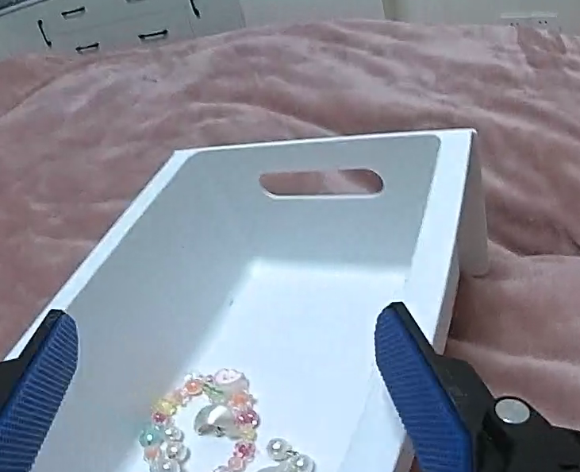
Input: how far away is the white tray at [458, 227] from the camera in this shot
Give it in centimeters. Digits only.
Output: 18.2
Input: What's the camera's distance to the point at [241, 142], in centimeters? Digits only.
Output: 44.9
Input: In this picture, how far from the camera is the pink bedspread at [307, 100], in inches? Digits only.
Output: 18.4
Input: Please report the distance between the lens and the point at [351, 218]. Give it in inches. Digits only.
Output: 11.3
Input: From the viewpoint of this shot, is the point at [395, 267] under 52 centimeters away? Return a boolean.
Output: true
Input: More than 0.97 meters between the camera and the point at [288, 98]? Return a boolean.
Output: false
